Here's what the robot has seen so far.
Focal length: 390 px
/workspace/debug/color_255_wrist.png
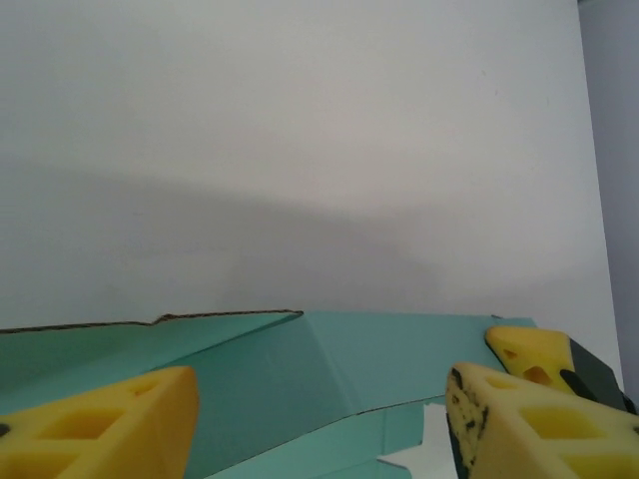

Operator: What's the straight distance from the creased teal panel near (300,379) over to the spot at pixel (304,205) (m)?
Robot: 0.142m
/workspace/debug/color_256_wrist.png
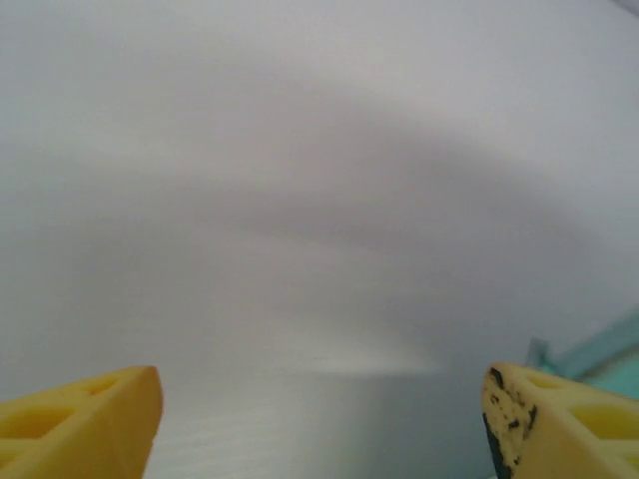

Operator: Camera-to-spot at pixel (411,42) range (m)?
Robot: 0.303m
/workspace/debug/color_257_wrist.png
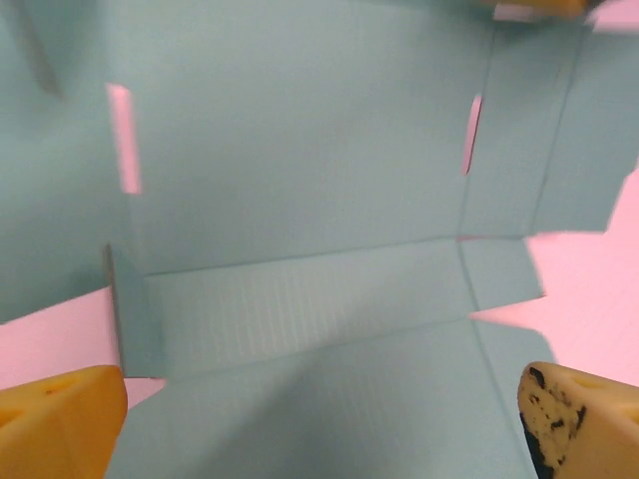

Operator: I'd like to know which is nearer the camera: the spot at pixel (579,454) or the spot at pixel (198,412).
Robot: the spot at pixel (579,454)
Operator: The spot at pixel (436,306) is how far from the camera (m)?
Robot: 0.209m
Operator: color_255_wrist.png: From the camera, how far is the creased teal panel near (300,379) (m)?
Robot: 0.129m
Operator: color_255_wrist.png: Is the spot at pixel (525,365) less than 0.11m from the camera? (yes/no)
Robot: no
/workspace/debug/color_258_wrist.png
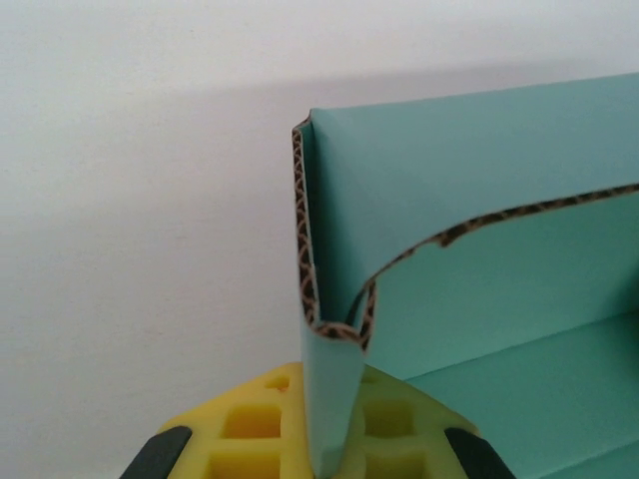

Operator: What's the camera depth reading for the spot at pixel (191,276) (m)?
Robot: 0.151m
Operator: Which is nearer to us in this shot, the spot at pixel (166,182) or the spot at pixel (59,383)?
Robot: the spot at pixel (59,383)
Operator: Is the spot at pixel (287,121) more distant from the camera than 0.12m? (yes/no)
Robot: yes
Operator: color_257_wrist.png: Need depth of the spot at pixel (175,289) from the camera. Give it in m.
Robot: 0.206m
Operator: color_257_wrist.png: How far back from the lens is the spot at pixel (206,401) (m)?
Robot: 0.180m
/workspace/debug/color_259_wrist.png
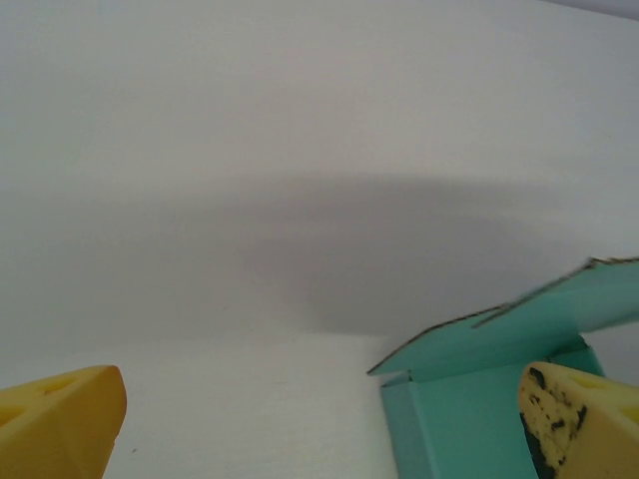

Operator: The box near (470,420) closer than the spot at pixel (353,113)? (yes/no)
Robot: yes
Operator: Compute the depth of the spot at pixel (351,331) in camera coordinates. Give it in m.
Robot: 0.274m
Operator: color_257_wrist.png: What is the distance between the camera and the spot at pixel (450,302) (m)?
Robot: 0.210m
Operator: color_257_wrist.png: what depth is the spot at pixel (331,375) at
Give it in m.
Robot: 0.188m
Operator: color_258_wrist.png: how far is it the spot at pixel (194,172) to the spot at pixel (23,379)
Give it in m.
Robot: 0.096m
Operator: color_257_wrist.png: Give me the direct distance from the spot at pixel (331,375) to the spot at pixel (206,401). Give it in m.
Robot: 0.059m
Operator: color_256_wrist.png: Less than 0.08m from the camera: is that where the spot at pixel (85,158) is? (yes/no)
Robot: no
